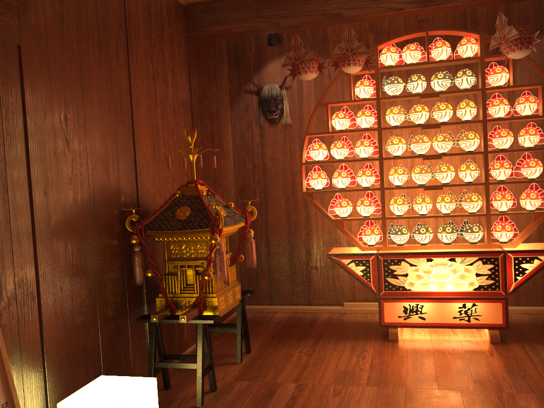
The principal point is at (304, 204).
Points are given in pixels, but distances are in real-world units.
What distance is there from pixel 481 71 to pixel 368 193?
117 centimetres

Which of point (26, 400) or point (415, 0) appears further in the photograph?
point (415, 0)

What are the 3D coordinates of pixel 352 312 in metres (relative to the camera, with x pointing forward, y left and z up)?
(4.08, -0.41, -0.94)

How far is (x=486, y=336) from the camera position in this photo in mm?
3321

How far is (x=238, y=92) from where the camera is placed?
4323mm

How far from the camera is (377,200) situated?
3570 mm

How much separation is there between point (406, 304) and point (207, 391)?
149cm

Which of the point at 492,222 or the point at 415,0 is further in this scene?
the point at 492,222

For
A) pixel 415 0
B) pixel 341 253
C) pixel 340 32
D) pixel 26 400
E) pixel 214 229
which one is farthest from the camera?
pixel 340 32

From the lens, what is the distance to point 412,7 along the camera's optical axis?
317 cm

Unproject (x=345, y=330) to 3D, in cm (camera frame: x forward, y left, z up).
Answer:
(361, -31, -98)

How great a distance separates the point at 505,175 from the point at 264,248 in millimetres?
2160

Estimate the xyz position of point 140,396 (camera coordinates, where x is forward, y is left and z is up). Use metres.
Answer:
(1.97, 0.69, -0.81)

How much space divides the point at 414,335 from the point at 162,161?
2.16 metres

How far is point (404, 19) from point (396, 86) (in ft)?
3.03

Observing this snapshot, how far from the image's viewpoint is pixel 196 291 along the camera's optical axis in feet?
8.83

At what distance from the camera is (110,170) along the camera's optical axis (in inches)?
101

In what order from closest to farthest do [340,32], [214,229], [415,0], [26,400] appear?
[26,400]
[214,229]
[415,0]
[340,32]

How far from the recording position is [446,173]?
3.36m

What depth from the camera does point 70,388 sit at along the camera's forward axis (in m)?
2.19

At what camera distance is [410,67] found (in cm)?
341

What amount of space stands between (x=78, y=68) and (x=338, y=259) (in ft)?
6.78
